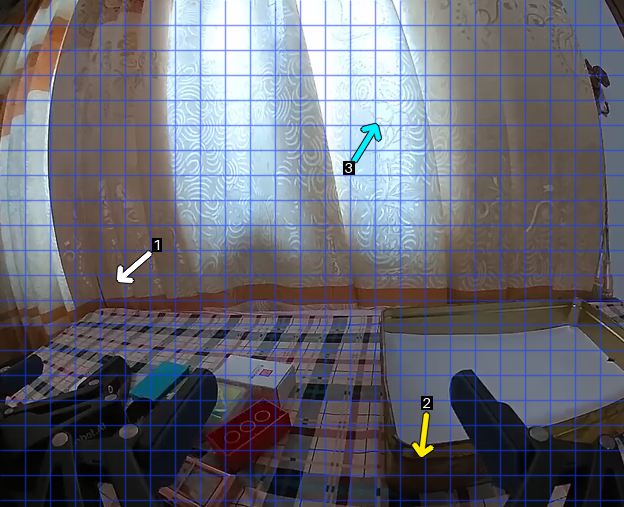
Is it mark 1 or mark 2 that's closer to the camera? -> Mark 2
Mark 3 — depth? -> 35.2 centimeters
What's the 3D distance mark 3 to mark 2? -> 36.7 centimeters
